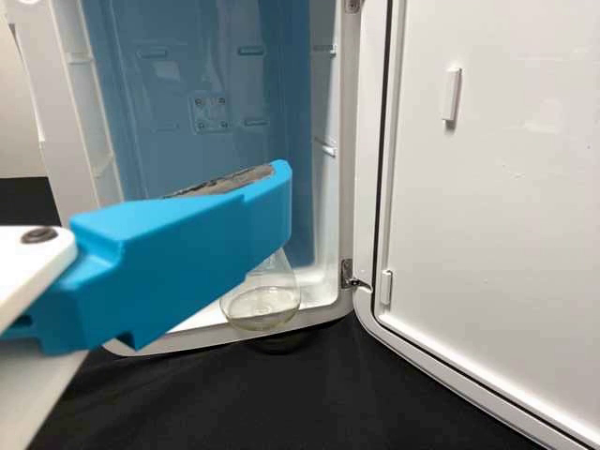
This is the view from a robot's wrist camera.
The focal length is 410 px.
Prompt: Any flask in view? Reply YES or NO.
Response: YES

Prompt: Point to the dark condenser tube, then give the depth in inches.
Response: not visible

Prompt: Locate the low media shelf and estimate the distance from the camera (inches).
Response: no low media shelf visible

